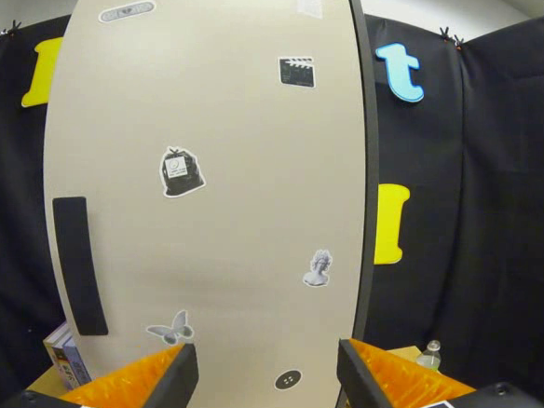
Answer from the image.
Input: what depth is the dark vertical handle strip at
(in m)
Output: 0.251
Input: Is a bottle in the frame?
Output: Yes
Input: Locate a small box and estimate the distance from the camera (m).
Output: 61,357, 0.445 m
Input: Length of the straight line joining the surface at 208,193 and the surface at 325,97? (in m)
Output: 0.201
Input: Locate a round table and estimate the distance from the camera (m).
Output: Not in view
